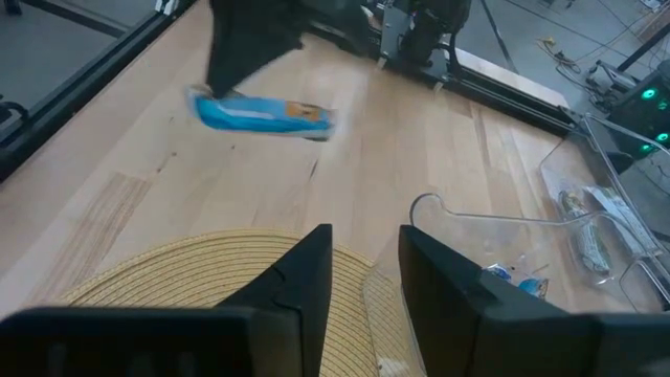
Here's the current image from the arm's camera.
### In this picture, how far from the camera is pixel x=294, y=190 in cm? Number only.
34.6

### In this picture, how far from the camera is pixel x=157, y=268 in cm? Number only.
25.4

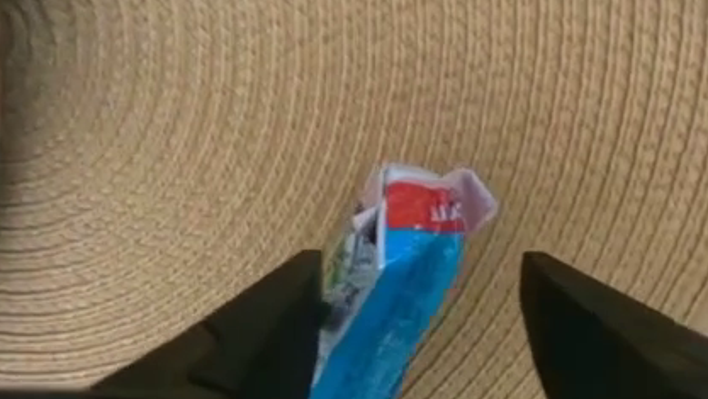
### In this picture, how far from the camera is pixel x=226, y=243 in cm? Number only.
12.7

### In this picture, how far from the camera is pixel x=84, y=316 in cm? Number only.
13.5

